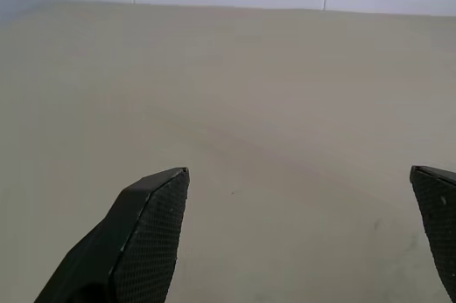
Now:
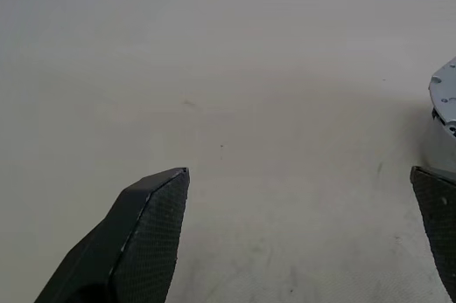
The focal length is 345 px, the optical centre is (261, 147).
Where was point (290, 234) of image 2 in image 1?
[284, 284]
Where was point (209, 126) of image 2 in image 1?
[217, 168]
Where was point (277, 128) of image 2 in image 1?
[280, 176]
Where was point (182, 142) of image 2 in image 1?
[191, 183]
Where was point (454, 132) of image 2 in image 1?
hidden
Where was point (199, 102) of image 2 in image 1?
[209, 143]
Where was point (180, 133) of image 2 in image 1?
[190, 173]
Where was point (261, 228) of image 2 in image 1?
[257, 276]
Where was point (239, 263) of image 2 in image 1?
out of view
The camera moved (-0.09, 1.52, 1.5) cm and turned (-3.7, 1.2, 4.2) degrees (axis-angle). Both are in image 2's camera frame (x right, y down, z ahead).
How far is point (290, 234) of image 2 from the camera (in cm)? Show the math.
In image 1: (284, 284)
Lens distortion: small
Corrected for the turn = (284, 284) rotated by (3.7, -1.2, -4.2) degrees = (285, 257)
Shift in y = 257 − 234 = 23 px
Pixels from centre = 257 − 147 = 110 px
Depth = (focal length × move down − pixels from centre × move ahead) ÷ shift = (345 × 1.52 − 110 × 1.5) ÷ 23 = (524.4 − 165) ÷ 23 = 359.4 ÷ 23 = 15.6 cm
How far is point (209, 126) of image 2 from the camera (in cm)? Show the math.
In image 1: (217, 168)
Lens distortion: small
Corrected for the turn = (217, 168) rotated by (3.7, -1.2, -4.2) degrees = (211, 149)
Shift in y = 149 − 126 = 23 px
Pixels from centre = 149 − 147 = 2 px
Depth = (focal length × move down − pixels from centre × move ahead) ÷ shift = (345 × 1.52 − 2 × 1.5) ÷ 23 = (524.4 − 3) ÷ 23 = 521.4 ÷ 23 = 22.7 cm
